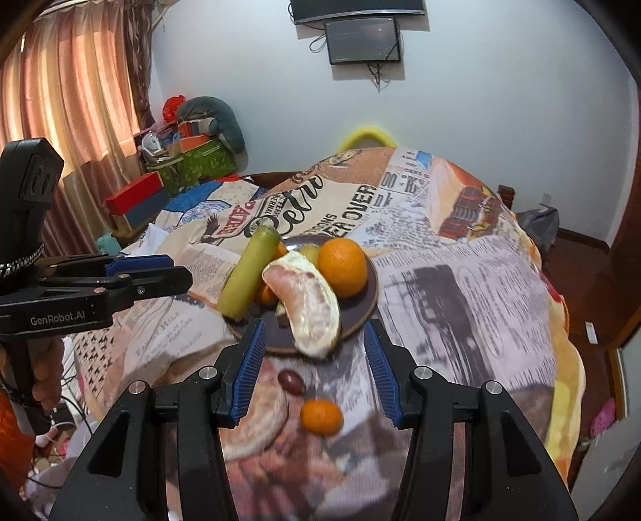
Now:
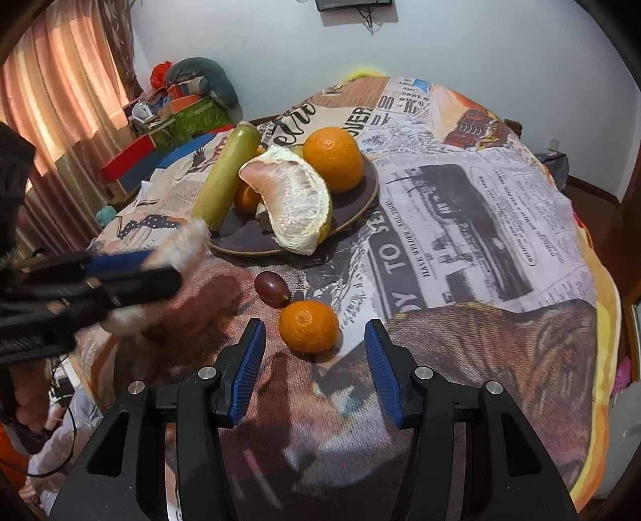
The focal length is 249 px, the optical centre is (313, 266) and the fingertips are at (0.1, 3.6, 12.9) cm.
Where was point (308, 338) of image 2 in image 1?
[322, 427]
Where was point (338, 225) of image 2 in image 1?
[344, 332]
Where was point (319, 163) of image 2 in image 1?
[332, 277]
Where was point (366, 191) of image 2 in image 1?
[368, 296]
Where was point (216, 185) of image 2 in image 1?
[241, 284]
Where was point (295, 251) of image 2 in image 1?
[310, 356]
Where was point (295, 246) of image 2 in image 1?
[311, 353]
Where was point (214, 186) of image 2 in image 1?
[239, 284]
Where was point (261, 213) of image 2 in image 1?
[281, 314]
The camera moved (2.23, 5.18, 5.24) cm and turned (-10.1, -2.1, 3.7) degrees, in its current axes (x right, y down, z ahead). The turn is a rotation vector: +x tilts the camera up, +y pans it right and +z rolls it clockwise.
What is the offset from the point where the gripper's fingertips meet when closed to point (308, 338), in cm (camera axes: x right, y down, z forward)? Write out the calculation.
In image 1: (322, 427)
Lens distortion: too large to triangulate
Depth ≈ 12.3 cm
Right of the camera ≈ -0.2 cm
Down from the camera ≈ 3.7 cm
From the fingertips = (right, down, depth) - fingertips = (-0.2, 3.7, 12.3) - (0.1, 3.6, 12.9) = (-0.3, 0.1, -0.6) cm
If I closed now, would that point be between the fingertips? yes
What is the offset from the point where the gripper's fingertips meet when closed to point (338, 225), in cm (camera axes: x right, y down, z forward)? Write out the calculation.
In image 1: (344, 332)
Lens distortion: small
Without the rotation = (344, 332) rotated by (10.1, 2.1, -3.7) degrees = (355, 285)
Parallax in y = 285 - 225 = 60 px
Pixels from centre = 285 - 266 = 19 px
Depth = (focal length × move down - pixels from centre × move ahead) / parallax = (249 × 5.18 - 19 × 5.24) / 60 = (1289.82 - 99.56) / 60 = 1190.26 / 60 = 19.8 cm
Right of the camera = (x - centre x) × depth / focal length = (338 - 313) × 19.8 / 249 = 2.0 cm
Down from the camera = (y - centre y) × depth / focal length = (225 - 266) × 19.8 / 249 = -3.3 cm
From the fingertips = (right, down, depth) - fingertips = (2.0, -3.3, 19.8) - (0.1, 3.6, 12.9) = (1.9, -6.9, 6.9) cm
If I closed now, would that point be between the fingertips? no
